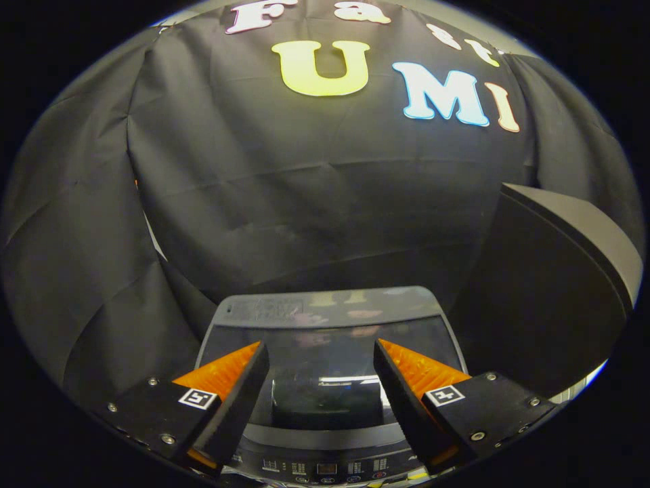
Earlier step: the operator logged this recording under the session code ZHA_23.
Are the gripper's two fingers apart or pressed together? The two fingers are apart, with a gap between them.
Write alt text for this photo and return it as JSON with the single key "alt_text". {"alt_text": "Fisheye view of a two-fingered gripper in front of a top-loading washing machine, with colourful letters on a black cloth behind it"}
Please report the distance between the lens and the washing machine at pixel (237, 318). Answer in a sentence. The depth of the washing machine at pixel (237, 318) is 328 mm.
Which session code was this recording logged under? Session code ZHA_23
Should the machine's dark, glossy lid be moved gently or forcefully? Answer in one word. Gently
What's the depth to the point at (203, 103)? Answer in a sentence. The camera sees the point at (203, 103) at a depth of 435 mm.
